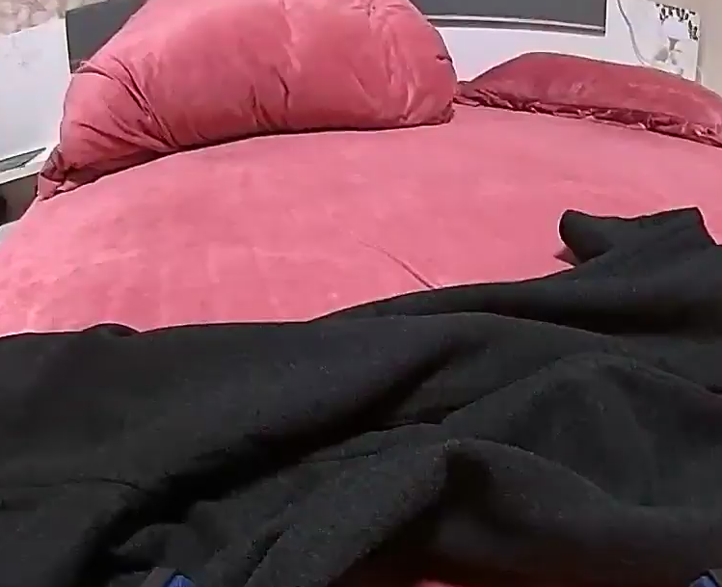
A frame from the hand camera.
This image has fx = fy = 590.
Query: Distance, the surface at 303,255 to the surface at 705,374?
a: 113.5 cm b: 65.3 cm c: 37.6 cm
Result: c
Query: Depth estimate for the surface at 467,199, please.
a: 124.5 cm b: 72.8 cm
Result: b
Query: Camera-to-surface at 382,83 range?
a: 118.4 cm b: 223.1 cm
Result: a
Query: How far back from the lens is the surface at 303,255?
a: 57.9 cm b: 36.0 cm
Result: a
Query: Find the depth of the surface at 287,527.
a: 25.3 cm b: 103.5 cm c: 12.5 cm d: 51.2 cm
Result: a
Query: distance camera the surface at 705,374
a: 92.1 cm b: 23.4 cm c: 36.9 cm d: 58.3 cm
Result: c
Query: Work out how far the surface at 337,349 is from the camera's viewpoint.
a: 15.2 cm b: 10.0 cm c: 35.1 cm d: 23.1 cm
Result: c
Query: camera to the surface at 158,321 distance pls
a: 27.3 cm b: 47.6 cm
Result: b
